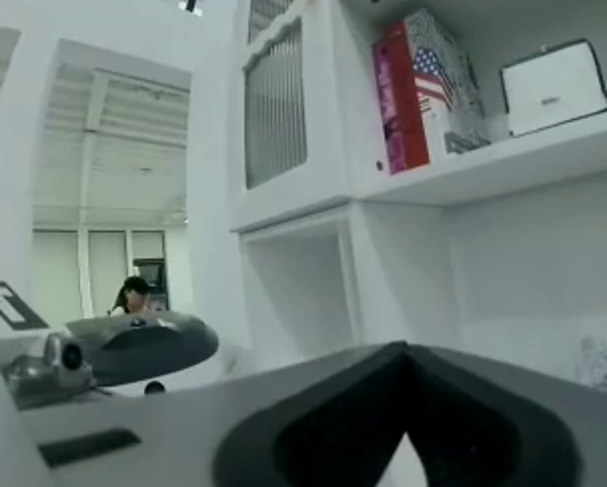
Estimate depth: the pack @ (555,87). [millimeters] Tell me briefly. About 168mm from the camera.
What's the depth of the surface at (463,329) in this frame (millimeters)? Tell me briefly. Roughly 478mm from the viewpoint.
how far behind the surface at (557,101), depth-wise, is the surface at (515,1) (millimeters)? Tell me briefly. Just about 143mm.
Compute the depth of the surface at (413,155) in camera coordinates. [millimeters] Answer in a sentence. The camera is 357mm from the surface at (413,155).
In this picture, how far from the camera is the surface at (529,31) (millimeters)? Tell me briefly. Around 328mm.
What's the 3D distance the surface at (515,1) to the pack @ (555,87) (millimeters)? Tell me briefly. Approximately 325mm.
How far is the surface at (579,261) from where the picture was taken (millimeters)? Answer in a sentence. It's roughly 324mm from the lens.
